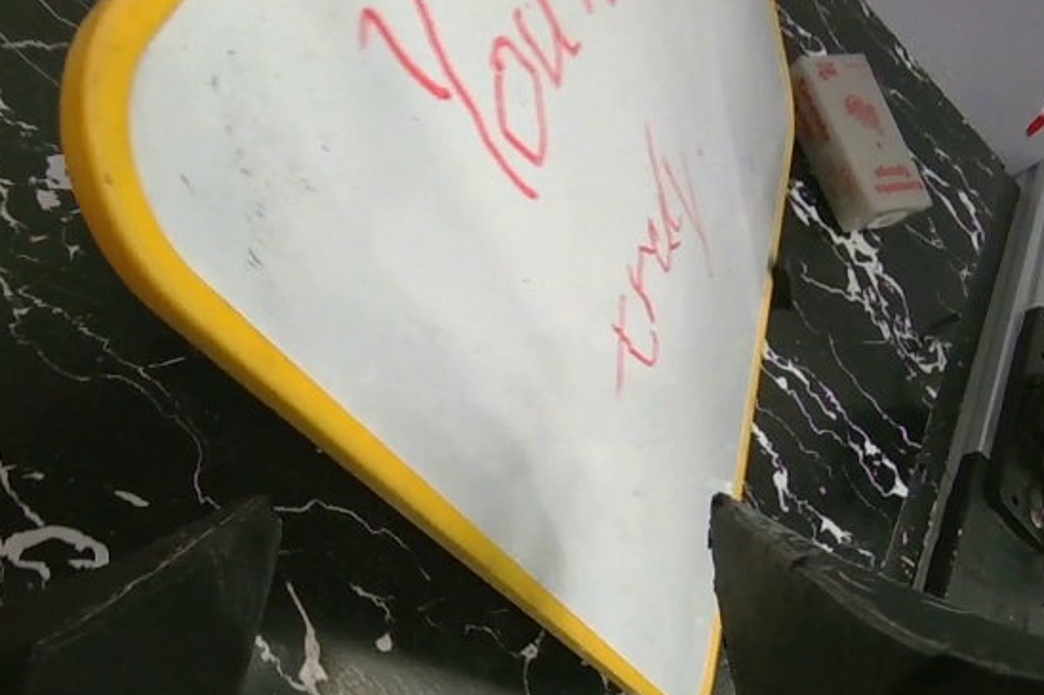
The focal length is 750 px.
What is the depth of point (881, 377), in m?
0.440
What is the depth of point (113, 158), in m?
0.082
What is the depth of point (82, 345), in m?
0.240
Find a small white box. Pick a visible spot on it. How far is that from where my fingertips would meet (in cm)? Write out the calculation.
Where the fingertips would meet: pixel (484, 518), depth: about 14.9 cm
Small white box: pixel (854, 139), depth: about 46.0 cm
Forward = object depth - fingertip depth = 46.0 - 14.9 = 31.1 cm
Right of the fingertips: about 22.7 cm
Down from the fingertips: about -19.6 cm
Straight-line distance = sqrt(forward^2 + right^2 + down^2) = sqrt(31.1^2 + 22.7^2 + (-19.6)^2) = 43.2 cm
